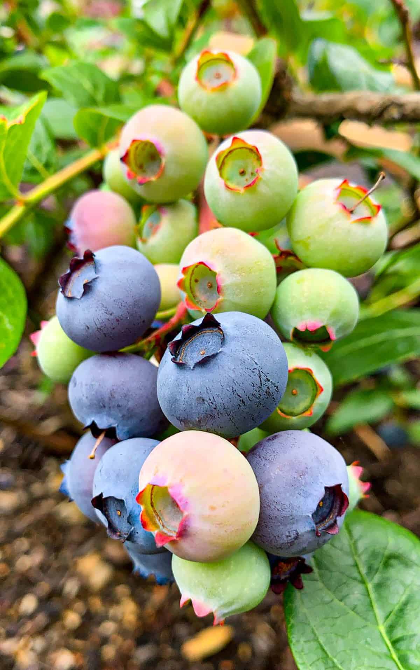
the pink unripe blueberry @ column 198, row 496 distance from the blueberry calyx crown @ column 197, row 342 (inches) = 0.7
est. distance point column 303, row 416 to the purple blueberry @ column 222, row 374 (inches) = 0.8
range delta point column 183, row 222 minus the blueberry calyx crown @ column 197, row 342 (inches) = 1.3
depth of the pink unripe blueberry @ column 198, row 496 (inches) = 2.8
